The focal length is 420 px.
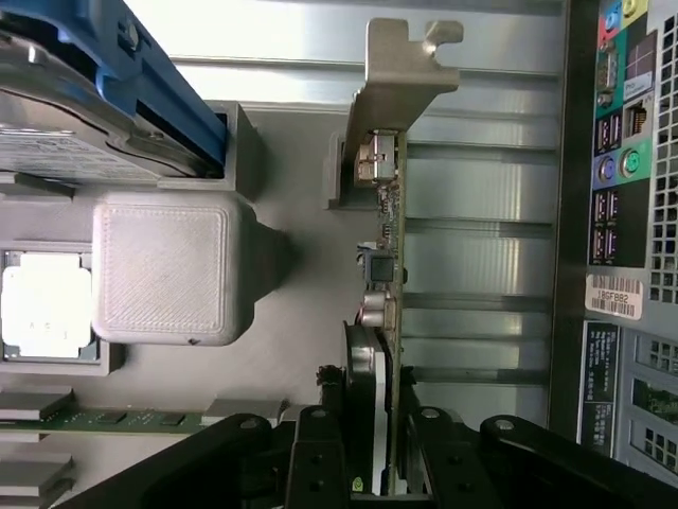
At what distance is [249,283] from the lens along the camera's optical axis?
0.282 ft

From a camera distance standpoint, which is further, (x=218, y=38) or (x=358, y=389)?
(x=218, y=38)

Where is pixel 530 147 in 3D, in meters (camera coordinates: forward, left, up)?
(0.220, -0.102, 0.059)

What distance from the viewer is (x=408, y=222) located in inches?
8.78

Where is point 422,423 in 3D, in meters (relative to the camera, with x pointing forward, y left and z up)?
(0.104, -0.021, -0.041)

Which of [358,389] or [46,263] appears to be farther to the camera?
[46,263]

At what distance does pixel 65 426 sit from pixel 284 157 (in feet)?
0.54

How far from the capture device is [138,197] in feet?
0.25

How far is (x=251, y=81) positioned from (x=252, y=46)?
0.02 metres

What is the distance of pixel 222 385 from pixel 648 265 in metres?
0.20

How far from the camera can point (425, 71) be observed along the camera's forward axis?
91 millimetres

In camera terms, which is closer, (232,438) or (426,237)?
(232,438)

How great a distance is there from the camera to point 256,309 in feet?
0.71

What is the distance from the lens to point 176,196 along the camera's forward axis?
0.250 ft

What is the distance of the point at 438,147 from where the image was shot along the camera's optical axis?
0.22 meters

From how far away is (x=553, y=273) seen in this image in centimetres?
22.1

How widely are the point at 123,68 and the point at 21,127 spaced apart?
0.04 meters
